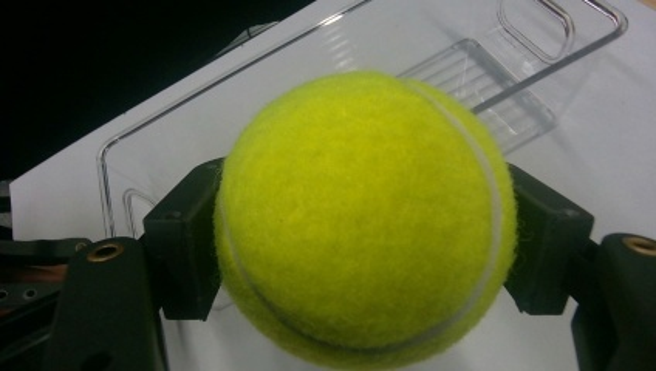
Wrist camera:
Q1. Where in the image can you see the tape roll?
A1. I don't see any tape roll in this image.

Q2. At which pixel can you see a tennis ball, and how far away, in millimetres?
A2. <364, 215>, 63mm

